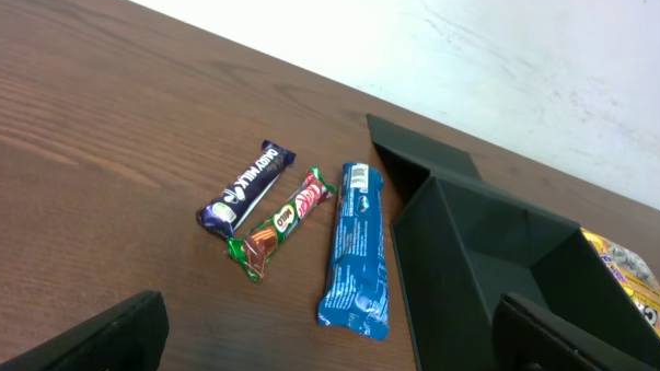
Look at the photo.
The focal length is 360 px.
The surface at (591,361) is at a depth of 61 mm.
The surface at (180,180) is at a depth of 313 mm.
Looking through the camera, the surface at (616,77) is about 670 mm away.
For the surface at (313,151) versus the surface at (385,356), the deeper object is the surface at (313,151).
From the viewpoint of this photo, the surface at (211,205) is 275 mm away.
